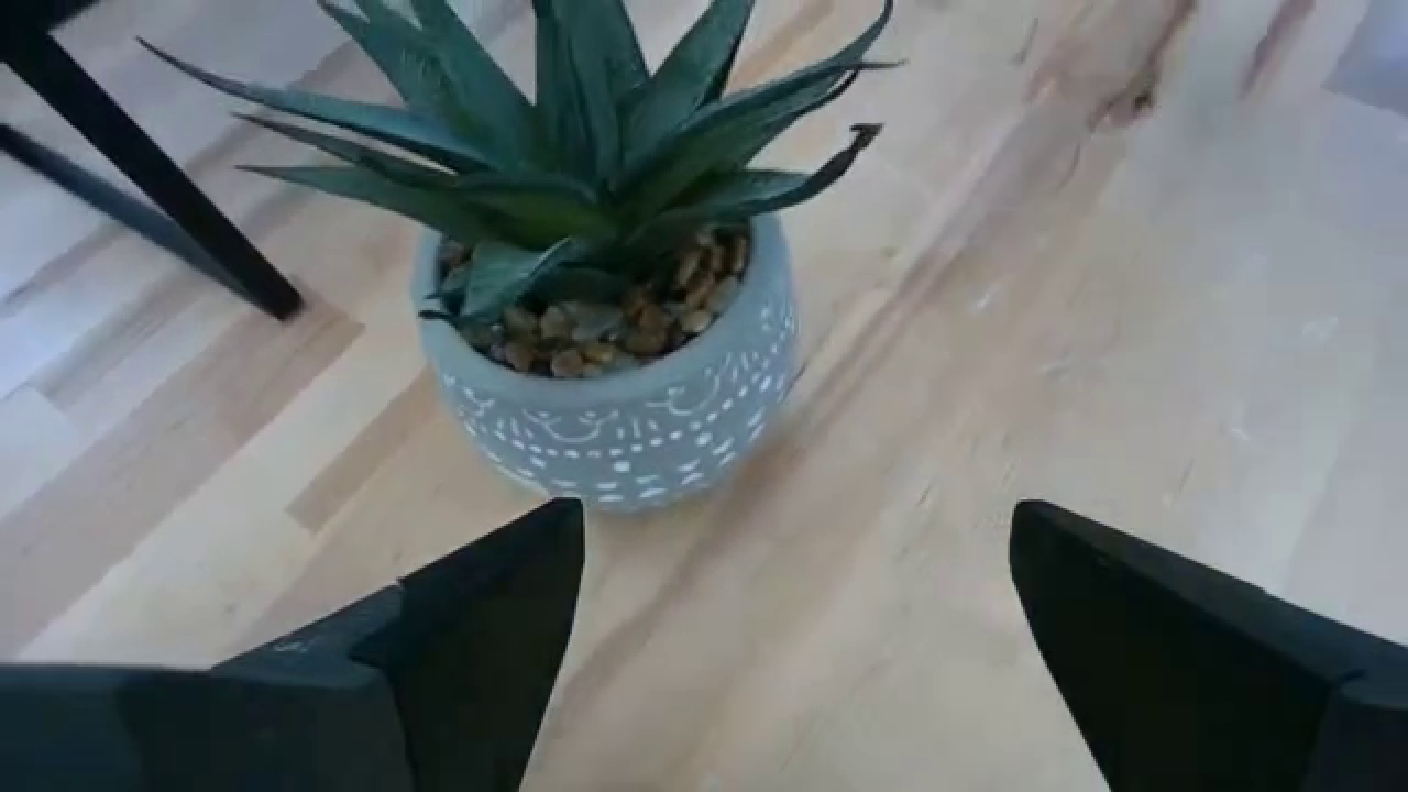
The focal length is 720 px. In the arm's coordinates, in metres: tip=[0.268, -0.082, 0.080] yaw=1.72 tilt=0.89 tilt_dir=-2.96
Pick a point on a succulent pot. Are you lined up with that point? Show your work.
Succulent pot: pixel (612, 383)
Spot straight below the gripper: (761, 651)
Gap right in the image ≈ -0.031 m
Gap up in the image ≈ 0.040 m
Image right, in the arm's axes = (cos(yaw), sin(yaw)) = (cos(1.72), sin(1.72)) = (-0.149, 0.989)
Image up, in the arm's axes = (-sin(yaw), cos(yaw)) = (-0.989, -0.149)
Move = gap right × image right + gap up × image up = -0.031 × (-0.149, 0.989) + 0.040 × (-0.989, -0.149) = (-0.035, -0.037) m
Target = tip + move = (0.268, -0.082) + (-0.035, -0.037) = (0.233, -0.119) m
Length of the move = √((-0.035)² + (-0.037)²) = 0.051 m
Lined up (within 0.02 m)? 0.051 ≥ 0.02, so no
